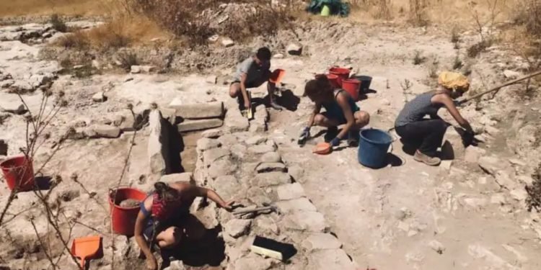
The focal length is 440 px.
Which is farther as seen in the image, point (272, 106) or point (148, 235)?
point (272, 106)

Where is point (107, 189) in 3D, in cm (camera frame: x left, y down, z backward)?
(196, 65, -536)

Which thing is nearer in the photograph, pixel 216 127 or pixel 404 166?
pixel 404 166

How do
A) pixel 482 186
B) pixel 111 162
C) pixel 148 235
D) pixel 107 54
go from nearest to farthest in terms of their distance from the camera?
1. pixel 148 235
2. pixel 482 186
3. pixel 111 162
4. pixel 107 54

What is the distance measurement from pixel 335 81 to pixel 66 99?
4586 millimetres

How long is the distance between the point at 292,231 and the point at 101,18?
44.0 ft

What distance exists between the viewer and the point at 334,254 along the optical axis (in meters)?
3.57

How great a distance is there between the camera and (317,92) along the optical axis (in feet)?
16.9

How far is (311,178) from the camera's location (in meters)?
5.07

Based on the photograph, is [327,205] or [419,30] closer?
[327,205]

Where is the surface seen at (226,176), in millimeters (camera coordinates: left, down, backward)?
(467, 440, -4754)

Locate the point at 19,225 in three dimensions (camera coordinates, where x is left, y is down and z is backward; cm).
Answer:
(260, 94, -459)

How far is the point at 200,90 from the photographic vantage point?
812 centimetres

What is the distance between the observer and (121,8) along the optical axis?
520 inches

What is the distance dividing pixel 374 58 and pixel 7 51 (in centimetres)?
811

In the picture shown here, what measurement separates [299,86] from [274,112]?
115 centimetres

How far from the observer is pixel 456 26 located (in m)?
9.88

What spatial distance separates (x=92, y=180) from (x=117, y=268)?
6.01 ft

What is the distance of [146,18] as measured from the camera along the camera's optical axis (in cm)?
1089

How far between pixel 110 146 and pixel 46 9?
13637 mm

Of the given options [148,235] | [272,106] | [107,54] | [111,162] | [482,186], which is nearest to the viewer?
[148,235]

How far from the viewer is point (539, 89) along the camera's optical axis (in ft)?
20.6

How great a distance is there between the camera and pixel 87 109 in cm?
741
